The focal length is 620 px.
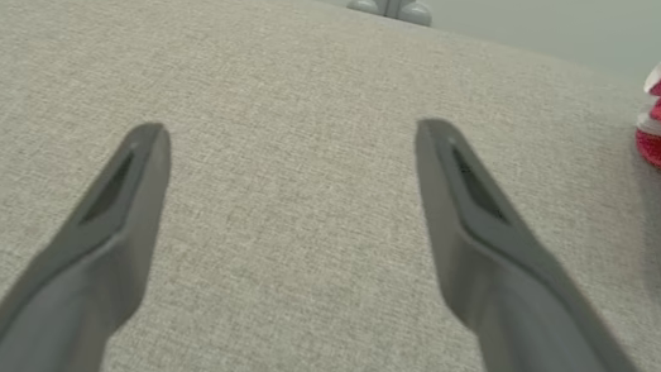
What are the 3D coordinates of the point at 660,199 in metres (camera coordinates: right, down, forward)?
(0.147, 0.005, 0.296)

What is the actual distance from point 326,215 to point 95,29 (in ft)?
0.583

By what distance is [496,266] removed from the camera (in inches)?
3.27

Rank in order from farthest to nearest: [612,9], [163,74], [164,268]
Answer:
[612,9]
[163,74]
[164,268]

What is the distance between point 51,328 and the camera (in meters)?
0.071

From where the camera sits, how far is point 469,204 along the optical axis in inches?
3.57

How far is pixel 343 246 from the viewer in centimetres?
24.1

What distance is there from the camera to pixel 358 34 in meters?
0.373

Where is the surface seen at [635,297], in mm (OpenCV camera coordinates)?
(112, 40, 250)

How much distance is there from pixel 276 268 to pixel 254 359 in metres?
0.035

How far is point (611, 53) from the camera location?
68.9cm

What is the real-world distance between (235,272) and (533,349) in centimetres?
16.0

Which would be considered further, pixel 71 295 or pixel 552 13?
pixel 552 13

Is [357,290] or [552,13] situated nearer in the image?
[357,290]

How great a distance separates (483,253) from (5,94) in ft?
0.846

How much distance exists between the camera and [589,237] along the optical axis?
0.881 feet

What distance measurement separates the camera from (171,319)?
0.684ft

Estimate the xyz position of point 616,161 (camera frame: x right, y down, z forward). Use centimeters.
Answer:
(13.5, -1.3, 31.1)

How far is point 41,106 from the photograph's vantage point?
271mm

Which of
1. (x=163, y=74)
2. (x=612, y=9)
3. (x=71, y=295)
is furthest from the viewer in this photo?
(x=612, y=9)

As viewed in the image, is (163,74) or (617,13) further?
(617,13)

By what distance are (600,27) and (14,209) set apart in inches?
24.74

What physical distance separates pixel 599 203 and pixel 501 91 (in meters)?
0.086
